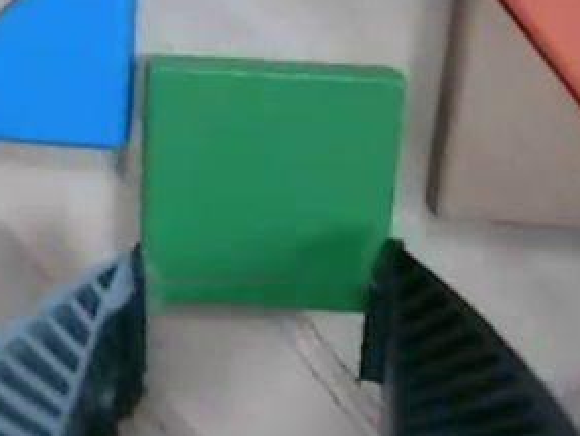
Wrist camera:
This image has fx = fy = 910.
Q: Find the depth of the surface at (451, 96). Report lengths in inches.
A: I'd say 5.2 in.
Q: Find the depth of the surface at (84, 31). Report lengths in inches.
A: I'd say 4.8 in.
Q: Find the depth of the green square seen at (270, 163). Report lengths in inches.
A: I'd say 5.0 in.
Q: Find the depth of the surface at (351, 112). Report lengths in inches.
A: I'd say 4.9 in.
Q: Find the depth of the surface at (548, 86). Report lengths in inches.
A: I'd say 5.1 in.
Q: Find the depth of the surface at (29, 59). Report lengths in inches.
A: I'd say 4.8 in.
